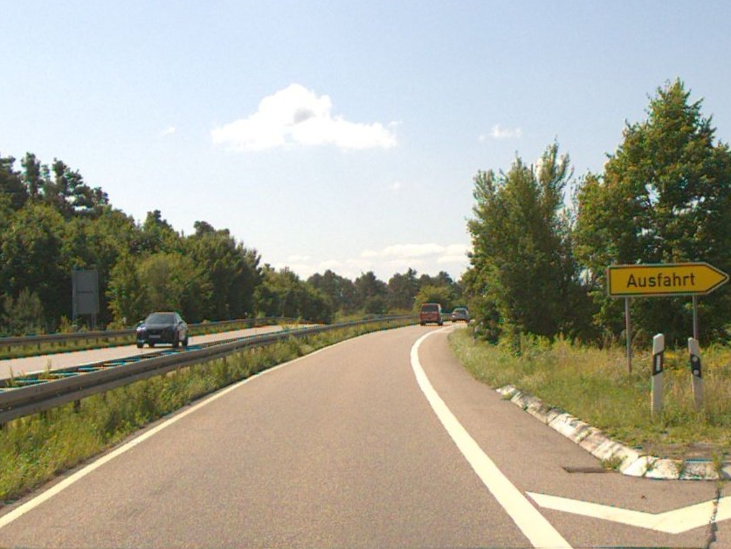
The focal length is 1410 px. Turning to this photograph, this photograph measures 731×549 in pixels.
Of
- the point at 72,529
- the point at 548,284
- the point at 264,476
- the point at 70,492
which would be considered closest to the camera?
the point at 72,529

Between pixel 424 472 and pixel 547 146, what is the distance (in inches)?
1263

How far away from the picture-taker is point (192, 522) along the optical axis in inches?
423

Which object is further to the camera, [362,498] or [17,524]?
[362,498]

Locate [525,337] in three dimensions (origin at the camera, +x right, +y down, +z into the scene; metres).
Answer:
(5.10, 1.90, 44.88)

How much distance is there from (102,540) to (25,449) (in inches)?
157

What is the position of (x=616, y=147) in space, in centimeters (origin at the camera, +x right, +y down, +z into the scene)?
(613, -296, 3449)

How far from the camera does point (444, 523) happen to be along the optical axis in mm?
10582

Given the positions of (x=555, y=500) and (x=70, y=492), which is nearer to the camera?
(x=555, y=500)

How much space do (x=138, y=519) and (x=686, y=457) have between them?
5.47 meters

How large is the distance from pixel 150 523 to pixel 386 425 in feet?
30.7

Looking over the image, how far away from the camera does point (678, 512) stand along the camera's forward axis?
10972 mm

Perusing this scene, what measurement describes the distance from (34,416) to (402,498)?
16.0ft

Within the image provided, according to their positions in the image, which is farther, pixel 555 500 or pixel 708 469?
pixel 708 469

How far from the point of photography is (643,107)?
35194 millimetres

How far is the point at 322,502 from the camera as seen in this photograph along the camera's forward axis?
11.9 meters

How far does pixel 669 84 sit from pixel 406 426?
18.7m

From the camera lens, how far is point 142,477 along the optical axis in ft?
45.2

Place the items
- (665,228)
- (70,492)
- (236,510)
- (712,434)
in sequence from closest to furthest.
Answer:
(236,510)
(70,492)
(712,434)
(665,228)

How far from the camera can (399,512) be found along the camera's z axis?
11.1 meters

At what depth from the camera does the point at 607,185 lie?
112 feet

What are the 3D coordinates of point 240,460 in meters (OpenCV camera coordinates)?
(-1.35, 1.91, 15.25)

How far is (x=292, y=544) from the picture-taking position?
31.8 feet
